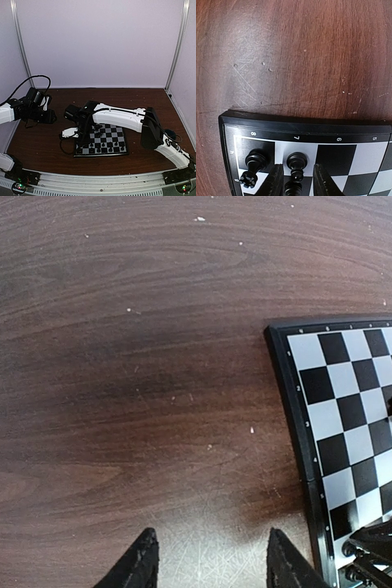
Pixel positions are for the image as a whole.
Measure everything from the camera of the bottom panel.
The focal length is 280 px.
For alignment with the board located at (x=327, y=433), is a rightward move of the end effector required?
Yes

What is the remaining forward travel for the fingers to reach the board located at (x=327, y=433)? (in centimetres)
About 13.3 cm

